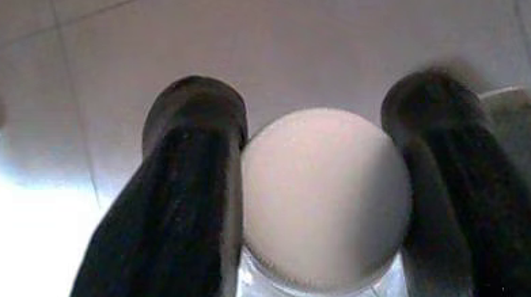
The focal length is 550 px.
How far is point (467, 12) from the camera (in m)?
0.58
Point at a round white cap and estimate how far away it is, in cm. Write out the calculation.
Position in the image: (325, 175)
Endpoints: (324, 108), (330, 291)
Size in the image = √((330 - 324)² + (291 - 108)²) = 183 px
Actual size ≈ 2.8 cm
Depth = focal length · actual size / size in the image = 550 · 2.8 / 183 = 8.4 cm
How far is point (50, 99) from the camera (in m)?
0.78
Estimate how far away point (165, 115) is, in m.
0.09
